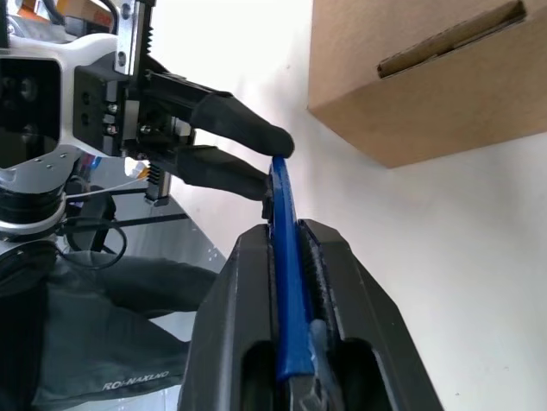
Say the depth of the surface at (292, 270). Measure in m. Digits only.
0.072

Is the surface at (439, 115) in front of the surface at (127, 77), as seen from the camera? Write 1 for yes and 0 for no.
1

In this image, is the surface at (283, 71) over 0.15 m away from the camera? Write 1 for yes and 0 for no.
1

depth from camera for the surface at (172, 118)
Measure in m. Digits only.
0.175

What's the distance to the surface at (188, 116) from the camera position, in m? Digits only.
0.158

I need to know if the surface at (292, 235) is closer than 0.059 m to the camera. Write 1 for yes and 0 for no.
0

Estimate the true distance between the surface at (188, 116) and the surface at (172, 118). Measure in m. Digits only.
0.021

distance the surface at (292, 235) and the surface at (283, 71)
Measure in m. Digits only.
0.193

